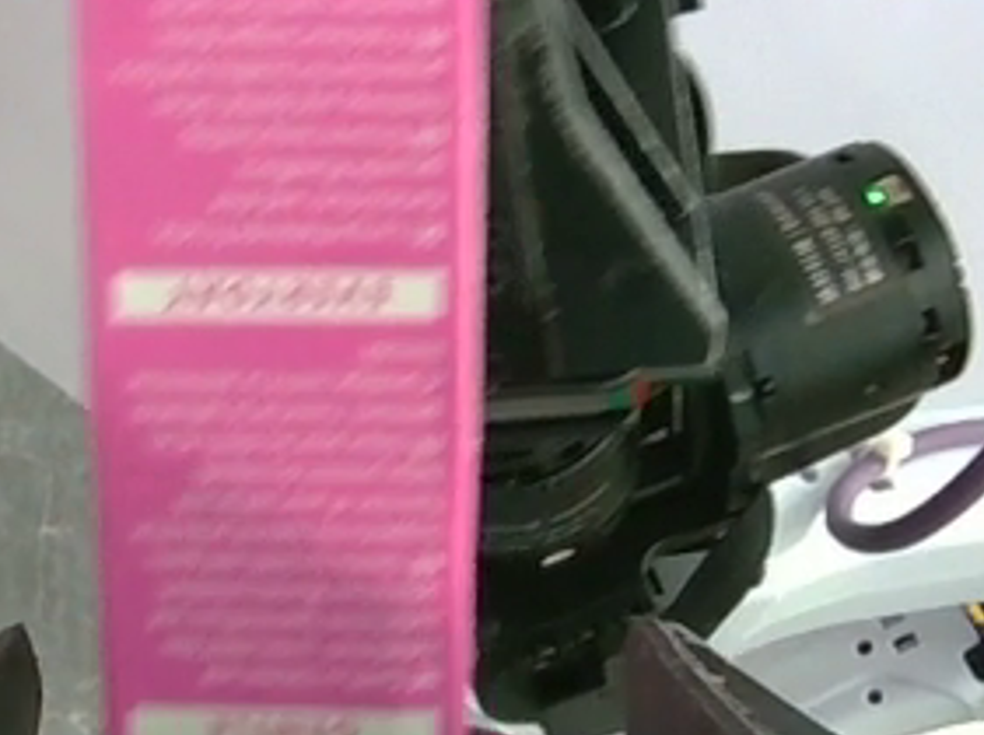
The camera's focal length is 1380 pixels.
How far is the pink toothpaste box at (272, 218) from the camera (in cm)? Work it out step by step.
Actual size ≈ 3.2 cm
Endpoints: (85, 218), (481, 218)
Apparent size = 481 − 85 = 396 px
Depth = focal length × actual size / apparent size = 1380 × 3.2 / 396 = 11.2 cm
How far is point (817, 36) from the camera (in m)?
0.681
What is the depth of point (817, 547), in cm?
36.0
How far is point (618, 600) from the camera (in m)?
0.312
